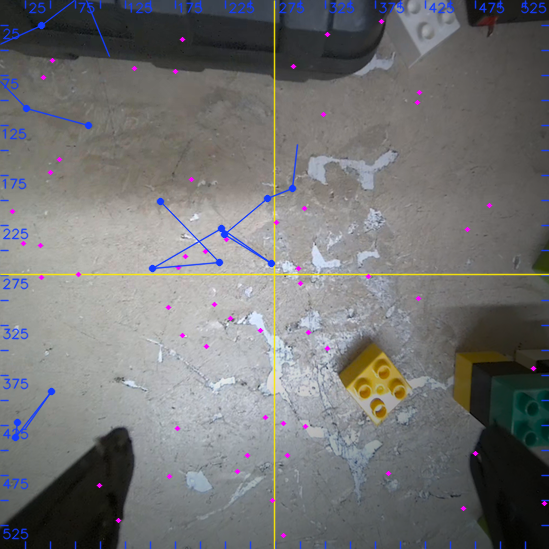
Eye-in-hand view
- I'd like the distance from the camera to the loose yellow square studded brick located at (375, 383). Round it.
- 23 centimetres
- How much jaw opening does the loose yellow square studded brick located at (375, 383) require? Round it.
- 3 centimetres
